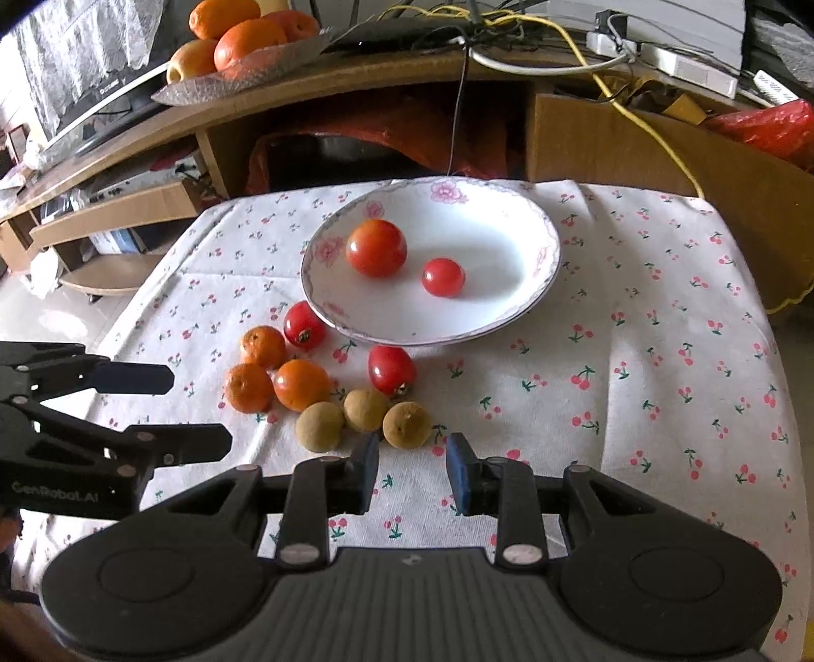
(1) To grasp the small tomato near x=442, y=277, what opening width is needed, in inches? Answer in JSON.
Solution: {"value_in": 1.1}
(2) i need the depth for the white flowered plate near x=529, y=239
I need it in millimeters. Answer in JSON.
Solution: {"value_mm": 265}
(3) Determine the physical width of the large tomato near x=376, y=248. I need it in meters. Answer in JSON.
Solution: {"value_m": 0.043}
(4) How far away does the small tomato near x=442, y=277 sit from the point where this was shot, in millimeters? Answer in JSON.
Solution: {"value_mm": 245}
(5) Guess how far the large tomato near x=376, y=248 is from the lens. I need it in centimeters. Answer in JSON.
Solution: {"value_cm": 25.3}
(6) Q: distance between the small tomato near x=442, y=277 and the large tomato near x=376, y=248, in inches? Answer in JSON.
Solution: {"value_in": 2.0}
